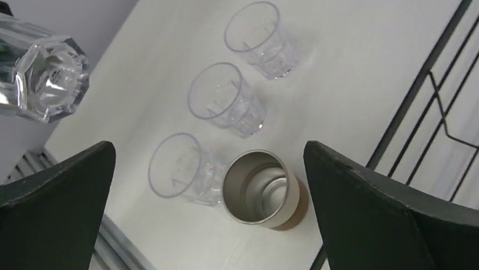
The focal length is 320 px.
Quick one: is the tan cup farther from the lens than the black rack at (431,61), or closer?
a. farther
b. closer
a
Say the gripper slides left. Does it end up farther from the black rack at (431,61)?
a. No
b. Yes
b
right or left: where does the tan cup have to go to get to the black rack at (431,61)?
a. left
b. right
b
Image-space vertical direction needed to move the black rack at (431,61) onto the tan cup: up or down?
a. down
b. up
a
